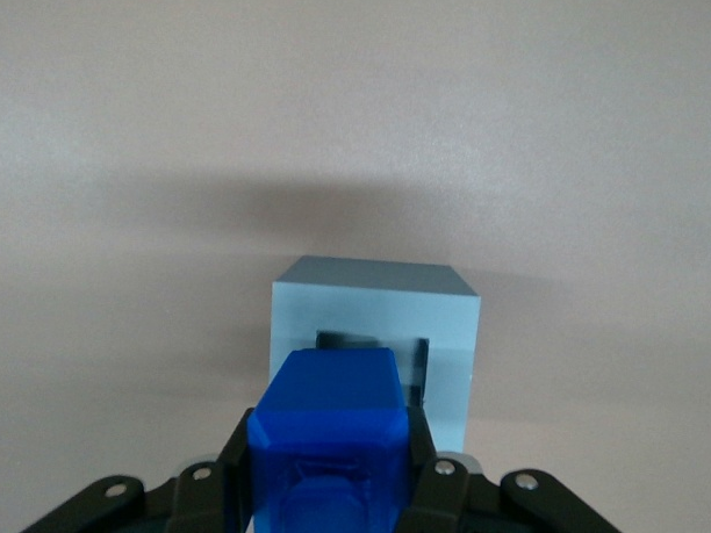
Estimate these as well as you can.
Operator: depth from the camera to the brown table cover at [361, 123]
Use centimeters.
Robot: 25.9
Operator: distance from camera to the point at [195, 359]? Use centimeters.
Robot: 28.6
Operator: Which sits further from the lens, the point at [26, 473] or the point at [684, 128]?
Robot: point at [26, 473]
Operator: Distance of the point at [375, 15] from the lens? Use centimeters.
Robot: 25.0
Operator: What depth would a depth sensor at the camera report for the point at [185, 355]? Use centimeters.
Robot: 28.6
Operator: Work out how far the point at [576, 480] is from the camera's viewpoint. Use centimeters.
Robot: 28.9
